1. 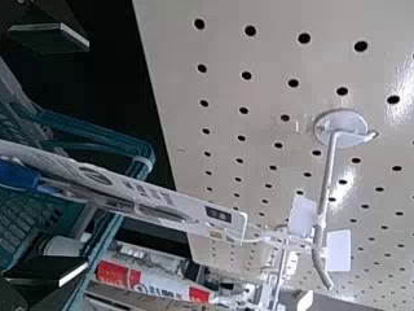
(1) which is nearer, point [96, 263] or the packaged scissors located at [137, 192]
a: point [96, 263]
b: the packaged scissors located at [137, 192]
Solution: b: the packaged scissors located at [137, 192]
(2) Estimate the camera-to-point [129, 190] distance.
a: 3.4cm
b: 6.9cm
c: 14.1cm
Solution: c: 14.1cm
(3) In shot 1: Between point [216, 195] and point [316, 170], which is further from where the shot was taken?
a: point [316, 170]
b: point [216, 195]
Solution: b: point [216, 195]
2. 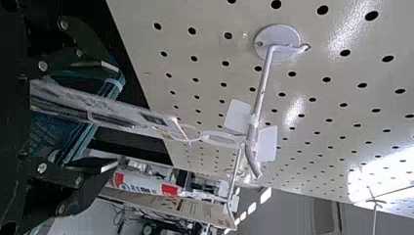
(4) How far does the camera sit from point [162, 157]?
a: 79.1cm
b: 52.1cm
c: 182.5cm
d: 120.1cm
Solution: b: 52.1cm
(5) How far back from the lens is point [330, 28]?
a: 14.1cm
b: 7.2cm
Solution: a: 14.1cm
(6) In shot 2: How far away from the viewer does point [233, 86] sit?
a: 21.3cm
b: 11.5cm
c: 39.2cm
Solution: a: 21.3cm
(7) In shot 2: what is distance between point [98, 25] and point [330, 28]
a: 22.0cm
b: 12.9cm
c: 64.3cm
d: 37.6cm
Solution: a: 22.0cm
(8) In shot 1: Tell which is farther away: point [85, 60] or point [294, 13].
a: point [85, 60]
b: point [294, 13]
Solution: a: point [85, 60]
